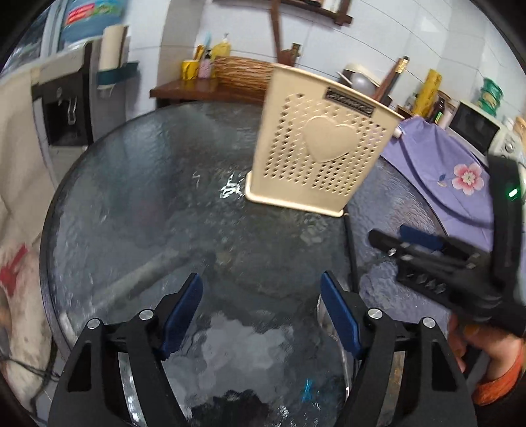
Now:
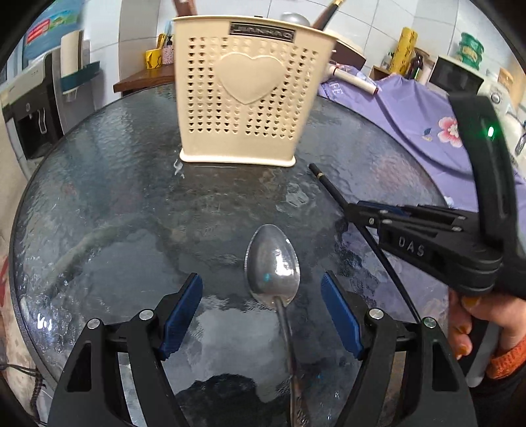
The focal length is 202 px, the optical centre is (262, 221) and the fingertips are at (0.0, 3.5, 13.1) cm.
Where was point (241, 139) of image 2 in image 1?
[306, 190]
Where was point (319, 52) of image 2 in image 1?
[387, 129]
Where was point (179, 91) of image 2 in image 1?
[265, 138]
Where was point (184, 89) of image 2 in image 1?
[271, 138]
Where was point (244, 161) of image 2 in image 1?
[302, 207]
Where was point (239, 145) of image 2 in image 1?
[302, 195]
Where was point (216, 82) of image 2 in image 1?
[300, 138]
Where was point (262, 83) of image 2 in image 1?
[338, 148]
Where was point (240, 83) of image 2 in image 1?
[321, 144]
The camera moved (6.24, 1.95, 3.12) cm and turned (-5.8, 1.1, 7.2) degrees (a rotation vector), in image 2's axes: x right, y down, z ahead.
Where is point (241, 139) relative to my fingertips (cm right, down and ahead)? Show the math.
Match in image 1: (306, 190)
Lens distortion: small
With the camera's turn undone = (306, 190) rotated by (5.8, -1.1, -7.2) degrees = (297, 164)
Shift in x = 297 - 241 = 56 px
Pixels from centre = 297 - 262 = 35 px
Depth = (focal length * move right - pixels from centre * move ahead) / shift = (202 * 6.24 - 35 * 3.12) / 56 = (1260.48 - 109.2) / 56 = 1151.28 / 56 = 20.6 cm
Right of the camera: about -2.3 cm
Down from the camera: about -8.8 cm
Offset = (right, down, depth) - fingertips = (-2.3, -8.8, 20.6) - (0.0, 3.5, 13.1) = (-2.3, -12.3, 7.5) cm
Is that point where the fingertips would close? no
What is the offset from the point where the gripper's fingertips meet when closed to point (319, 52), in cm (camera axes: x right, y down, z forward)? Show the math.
Match in image 1: (387, 129)
Lens distortion: too large to triangulate
Estimated depth: about 12.2 cm
Right of the camera: about 4.8 cm
Down from the camera: about -14.3 cm
Offset = (right, down, depth) - fingertips = (4.8, -14.3, 12.2) - (0.0, 3.5, 13.1) = (4.8, -17.8, -0.9) cm
Is that point where the fingertips would close? no
